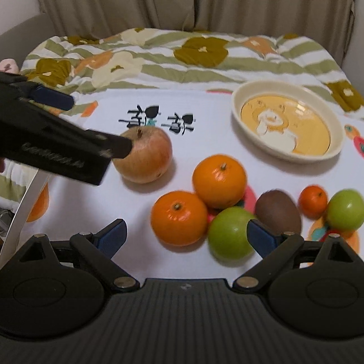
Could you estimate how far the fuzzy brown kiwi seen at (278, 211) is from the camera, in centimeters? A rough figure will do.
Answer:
20 centimeters
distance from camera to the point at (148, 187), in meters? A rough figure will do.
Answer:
0.26 meters
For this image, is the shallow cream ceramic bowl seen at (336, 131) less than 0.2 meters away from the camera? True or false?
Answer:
false
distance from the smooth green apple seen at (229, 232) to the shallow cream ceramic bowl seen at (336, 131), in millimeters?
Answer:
264 millimeters
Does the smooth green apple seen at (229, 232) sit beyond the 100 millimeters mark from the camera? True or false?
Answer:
true
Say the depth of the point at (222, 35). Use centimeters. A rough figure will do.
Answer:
101 centimeters
